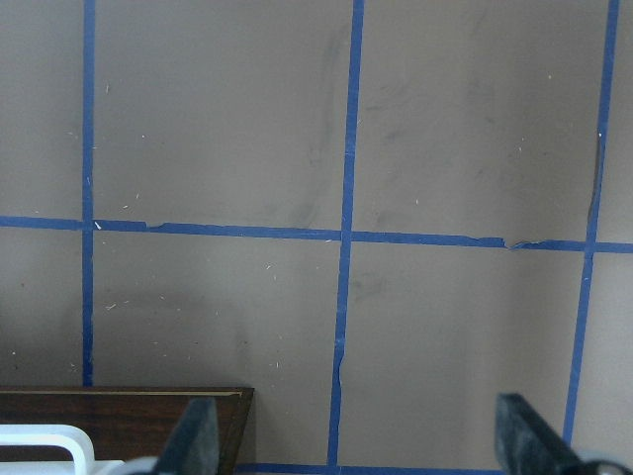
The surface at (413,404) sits 18.2 inches from the camera.
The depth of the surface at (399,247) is 17.5 inches.
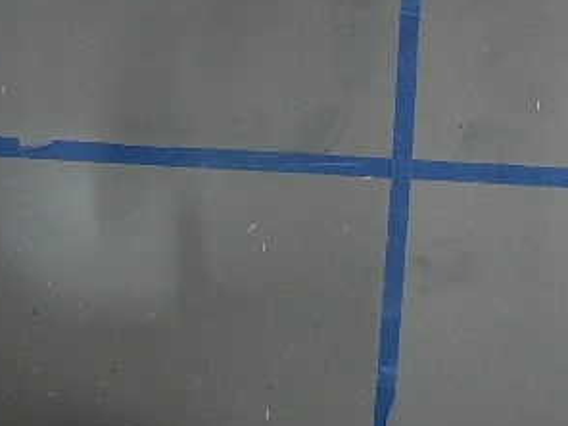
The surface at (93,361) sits 18.4 inches from the camera.
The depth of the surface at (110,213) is 17.9 inches.
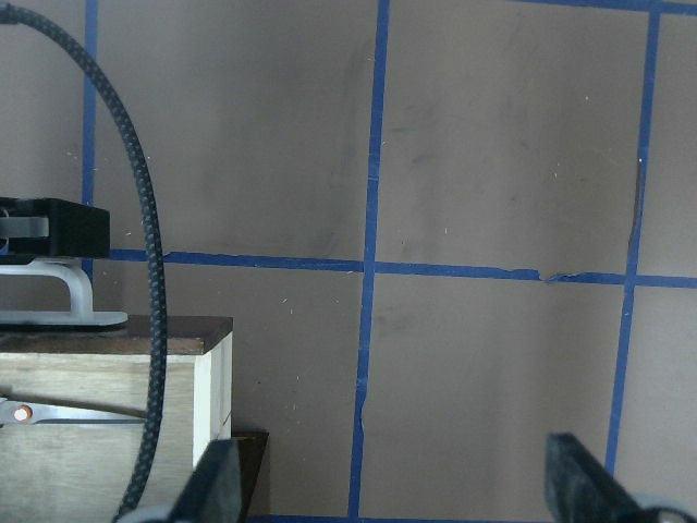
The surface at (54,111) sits 16.7 inches from the camera.
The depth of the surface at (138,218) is 17.2 inches.
